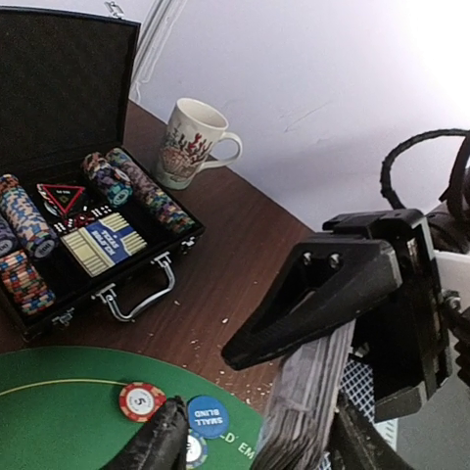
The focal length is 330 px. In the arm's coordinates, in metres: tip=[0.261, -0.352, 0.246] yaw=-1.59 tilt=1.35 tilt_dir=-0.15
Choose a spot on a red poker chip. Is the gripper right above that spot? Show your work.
Red poker chip: at (141, 399)
Spot straight below the gripper: (257, 413)
Gap right in the picture: about -0.004 m
Gap up in the picture: about 0.081 m
Picture right, in the arm's axes = (cos(yaw), sin(yaw)) = (cos(-1.59), sin(-1.59)) = (-0.019, -1.000)
Picture up, in the arm's axes = (-sin(yaw), cos(yaw)) = (1.000, -0.019)
Move = gap right * picture right + gap up * picture up = -0.004 * (-0.019, -1.000) + 0.081 * (1.000, -0.019) = (0.081, 0.002) m
New position = tip + move = (0.261, -0.352) + (0.081, 0.002) = (0.342, -0.350) m
Distance to move = sqrt(0.081^2 + 0.002^2) = 0.081 m
Lined up (within 0.02 m)? 0.081 >= 0.02, so no
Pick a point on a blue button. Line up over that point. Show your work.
Blue button: at (209, 418)
Spot straight below the gripper: (257, 413)
Gap right in the picture: about 0.072 m, ignoring height (the point only appears left of the landing spot because of the viewpoint)
Gap up in the picture: about 0.085 m
Picture right, in the arm's axes = (cos(yaw), sin(yaw)) = (cos(-1.59), sin(-1.59)) = (-0.019, -1.000)
Picture up, in the arm's axes = (-sin(yaw), cos(yaw)) = (1.000, -0.019)
Move = gap right * picture right + gap up * picture up = 0.072 * (-0.019, -1.000) + 0.085 * (1.000, -0.019) = (0.084, -0.074) m
New position = tip + move = (0.261, -0.352) + (0.084, -0.074) = (0.345, -0.426) m
Distance to move = sqrt(0.084^2 + (-0.074)^2) = 0.112 m
Lined up before the move (within 0.02 m)? 0.112 >= 0.02, so no
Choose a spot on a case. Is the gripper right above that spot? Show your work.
Case: at (32, 82)
Spot straight below the gripper: (257, 413)
Gap right in the picture: about -0.272 m
Gap up in the picture: about 0.329 m
Picture right, in the arm's axes = (cos(yaw), sin(yaw)) = (cos(-1.59), sin(-1.59)) = (-0.019, -1.000)
Picture up, in the arm's axes = (-sin(yaw), cos(yaw)) = (1.000, -0.019)
Move = gap right * picture right + gap up * picture up = -0.272 * (-0.019, -1.000) + 0.329 * (1.000, -0.019) = (0.334, 0.266) m
New position = tip + move = (0.261, -0.352) + (0.334, 0.266) = (0.595, -0.086) m
Distance to move = sqrt(0.334^2 + 0.266^2) = 0.427 m
Lined up (within 0.02 m)? 0.427 >= 0.02, so no
